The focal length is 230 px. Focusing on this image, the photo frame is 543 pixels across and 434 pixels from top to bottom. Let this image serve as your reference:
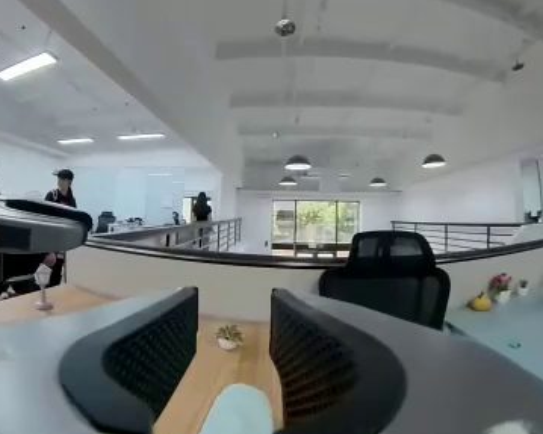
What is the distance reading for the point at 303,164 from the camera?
438.0 centimetres

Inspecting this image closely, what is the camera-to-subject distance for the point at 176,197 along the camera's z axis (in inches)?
211.10

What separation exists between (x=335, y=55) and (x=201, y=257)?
140.98 inches

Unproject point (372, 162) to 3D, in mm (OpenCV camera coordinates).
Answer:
(3121, -1576, 6688)

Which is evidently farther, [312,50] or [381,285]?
[312,50]

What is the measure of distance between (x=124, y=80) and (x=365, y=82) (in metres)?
4.267

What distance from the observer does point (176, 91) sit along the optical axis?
206.1 centimetres

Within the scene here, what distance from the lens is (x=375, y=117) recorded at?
506.9cm

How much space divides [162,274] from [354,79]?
14.984 feet

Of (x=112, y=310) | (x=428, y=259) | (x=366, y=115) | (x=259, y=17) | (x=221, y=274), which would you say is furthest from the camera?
(x=366, y=115)

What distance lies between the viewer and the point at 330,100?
14.506ft

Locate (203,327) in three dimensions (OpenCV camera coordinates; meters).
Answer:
(-0.258, 0.451, 0.862)

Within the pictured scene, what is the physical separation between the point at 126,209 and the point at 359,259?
5915 mm

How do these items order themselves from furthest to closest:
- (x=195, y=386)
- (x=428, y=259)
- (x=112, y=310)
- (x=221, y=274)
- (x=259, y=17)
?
(x=259, y=17), (x=221, y=274), (x=428, y=259), (x=195, y=386), (x=112, y=310)

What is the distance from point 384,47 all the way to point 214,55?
9.119 feet

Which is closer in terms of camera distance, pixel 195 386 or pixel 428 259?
pixel 195 386

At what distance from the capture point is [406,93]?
4172mm

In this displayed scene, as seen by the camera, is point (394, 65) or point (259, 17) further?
point (394, 65)

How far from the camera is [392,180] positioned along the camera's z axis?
6.508 meters

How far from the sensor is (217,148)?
424.9cm

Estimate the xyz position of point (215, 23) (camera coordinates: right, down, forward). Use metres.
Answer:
(-0.679, -2.625, 2.363)

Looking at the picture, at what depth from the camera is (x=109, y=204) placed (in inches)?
200.49

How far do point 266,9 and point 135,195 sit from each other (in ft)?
16.780
